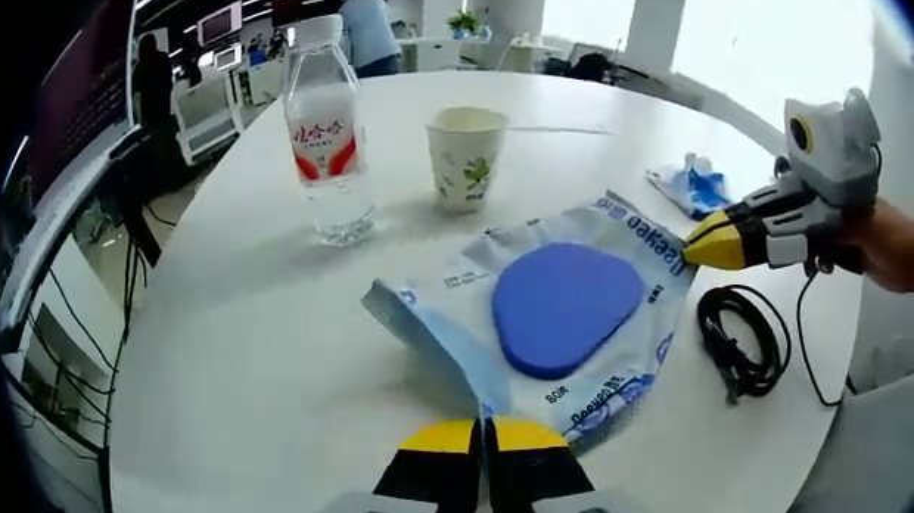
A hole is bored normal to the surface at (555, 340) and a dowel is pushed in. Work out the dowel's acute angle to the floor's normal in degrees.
2 degrees
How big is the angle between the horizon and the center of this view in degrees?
43 degrees
